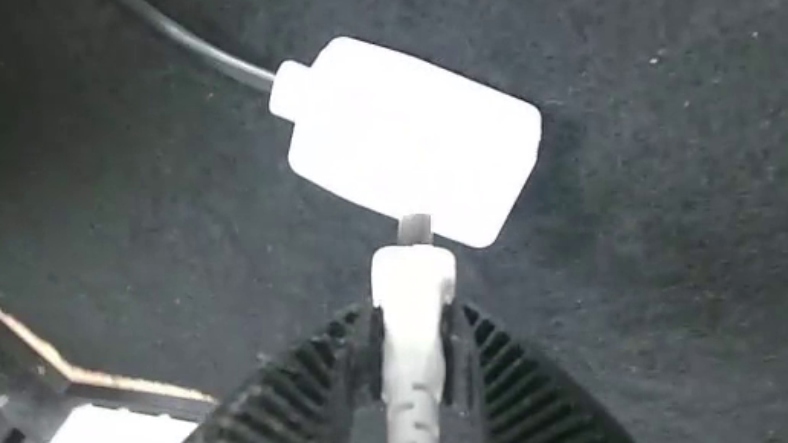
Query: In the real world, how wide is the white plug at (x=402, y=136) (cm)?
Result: The span of the white plug at (x=402, y=136) from edge to edge is 3.5 cm.
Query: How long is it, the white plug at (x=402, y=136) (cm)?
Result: Measured end to end, the white plug at (x=402, y=136) is approximately 6.0 cm.
